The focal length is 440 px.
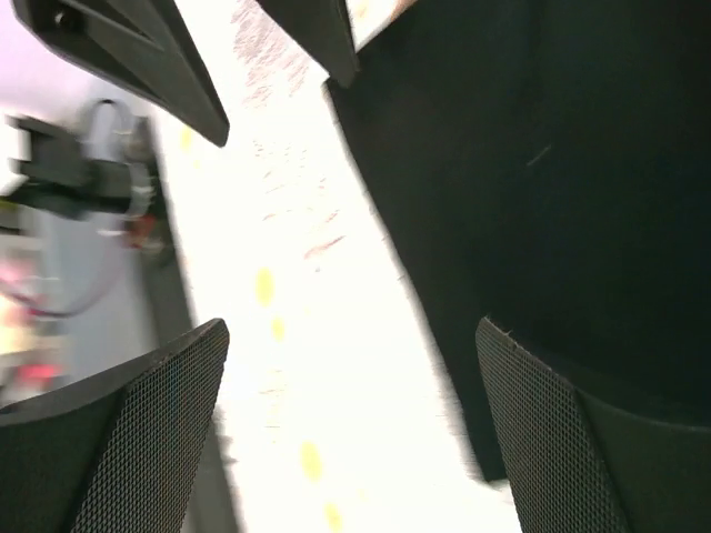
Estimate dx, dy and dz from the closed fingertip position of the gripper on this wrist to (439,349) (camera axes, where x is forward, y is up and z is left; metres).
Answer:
(0.109, -0.027, -0.051)

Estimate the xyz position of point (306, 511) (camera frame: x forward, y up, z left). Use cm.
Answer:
(33.5, -18.5, 3.8)

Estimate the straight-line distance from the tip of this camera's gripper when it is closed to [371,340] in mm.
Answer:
151

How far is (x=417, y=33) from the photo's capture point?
0.889 ft

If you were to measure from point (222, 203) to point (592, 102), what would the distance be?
324 mm

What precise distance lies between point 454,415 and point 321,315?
12.3 centimetres

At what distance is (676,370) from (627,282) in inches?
1.59

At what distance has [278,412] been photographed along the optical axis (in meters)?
0.359

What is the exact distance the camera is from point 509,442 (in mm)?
119

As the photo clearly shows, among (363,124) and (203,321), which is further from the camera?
(203,321)

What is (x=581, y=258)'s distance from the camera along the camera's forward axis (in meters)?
0.205

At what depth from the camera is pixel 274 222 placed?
36.8cm

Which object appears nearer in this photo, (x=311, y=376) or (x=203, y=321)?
(x=311, y=376)

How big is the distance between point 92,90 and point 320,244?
0.576m

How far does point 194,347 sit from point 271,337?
0.821ft

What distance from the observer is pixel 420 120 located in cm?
26.7

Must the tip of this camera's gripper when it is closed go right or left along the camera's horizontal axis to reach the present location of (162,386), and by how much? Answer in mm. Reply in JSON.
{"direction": "left", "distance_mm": 43}

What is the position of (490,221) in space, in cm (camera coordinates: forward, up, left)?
(23.6, 2.7, -7.3)

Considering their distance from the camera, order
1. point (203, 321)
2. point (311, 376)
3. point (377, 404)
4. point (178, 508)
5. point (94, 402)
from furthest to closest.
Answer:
1. point (203, 321)
2. point (311, 376)
3. point (377, 404)
4. point (178, 508)
5. point (94, 402)

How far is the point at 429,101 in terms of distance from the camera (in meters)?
0.263

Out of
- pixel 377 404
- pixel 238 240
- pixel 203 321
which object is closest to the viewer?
pixel 377 404

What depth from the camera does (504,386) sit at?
0.123 m

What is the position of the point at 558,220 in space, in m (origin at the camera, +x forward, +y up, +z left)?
(0.212, 0.025, -0.099)

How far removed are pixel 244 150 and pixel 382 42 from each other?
169 millimetres

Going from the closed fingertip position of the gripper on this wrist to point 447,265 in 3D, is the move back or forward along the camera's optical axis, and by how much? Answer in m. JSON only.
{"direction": "forward", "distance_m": 0.104}

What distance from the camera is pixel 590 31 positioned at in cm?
20.6
